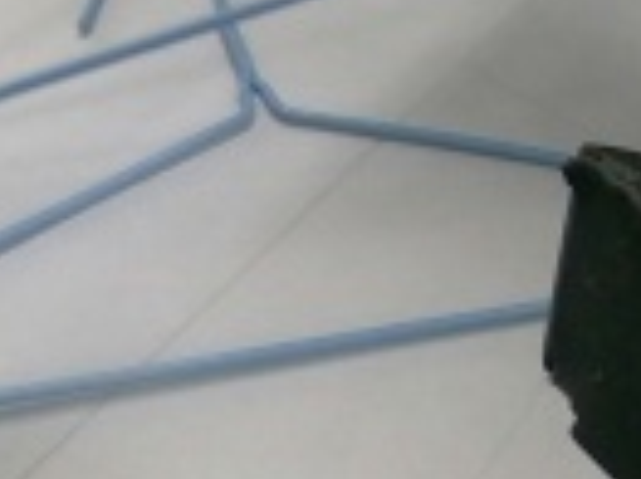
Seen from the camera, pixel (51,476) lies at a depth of 26.6 cm.
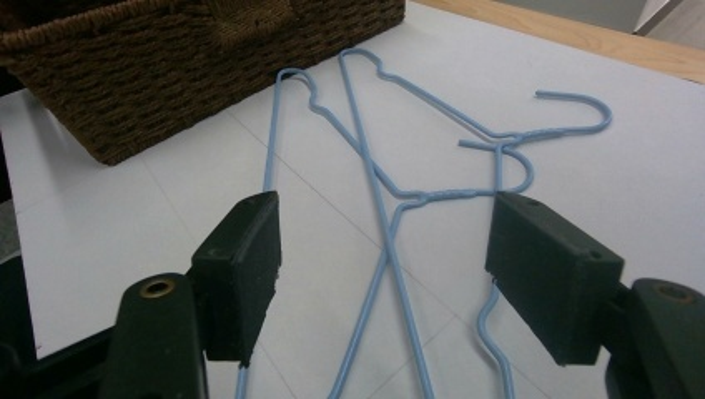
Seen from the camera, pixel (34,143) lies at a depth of 36.8 cm.
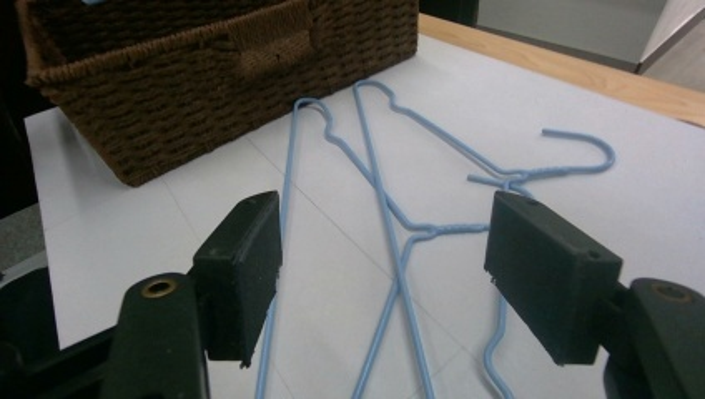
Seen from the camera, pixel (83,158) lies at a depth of 38.8 cm.
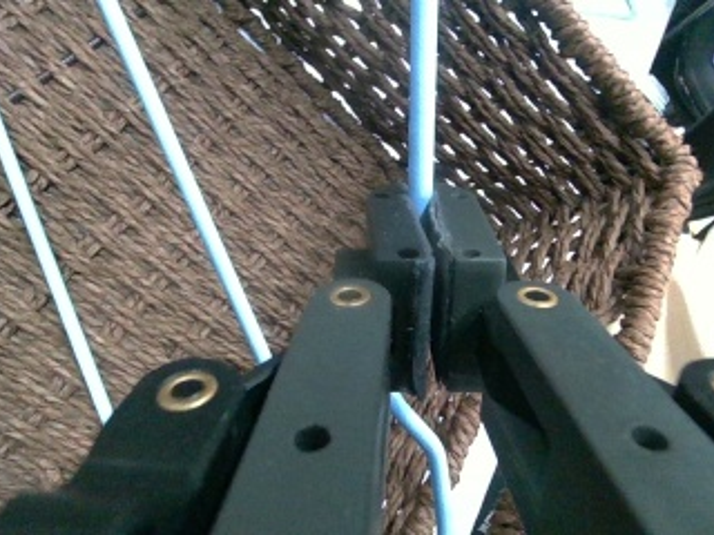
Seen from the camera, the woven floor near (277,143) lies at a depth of 22.2 cm.
